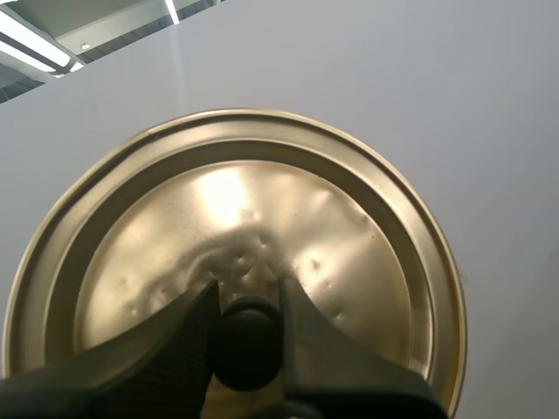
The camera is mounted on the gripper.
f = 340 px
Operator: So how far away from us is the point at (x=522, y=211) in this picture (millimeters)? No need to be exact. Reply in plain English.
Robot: It's roughly 405 mm from the lens.
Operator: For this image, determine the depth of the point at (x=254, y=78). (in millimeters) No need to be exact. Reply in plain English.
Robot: Estimated at 368 mm.
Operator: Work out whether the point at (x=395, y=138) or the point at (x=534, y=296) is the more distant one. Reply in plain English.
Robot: The point at (x=534, y=296), it's more distant.
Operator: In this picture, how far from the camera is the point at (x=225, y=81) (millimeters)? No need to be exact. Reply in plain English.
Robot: I'd estimate 368 mm.
